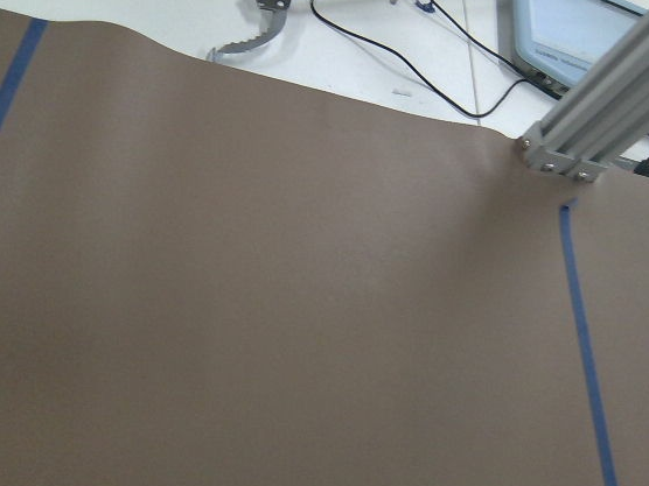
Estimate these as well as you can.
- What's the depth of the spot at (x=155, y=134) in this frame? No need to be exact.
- 35 cm.
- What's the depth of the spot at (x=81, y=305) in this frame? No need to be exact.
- 29 cm.
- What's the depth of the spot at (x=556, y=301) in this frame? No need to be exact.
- 39 cm.
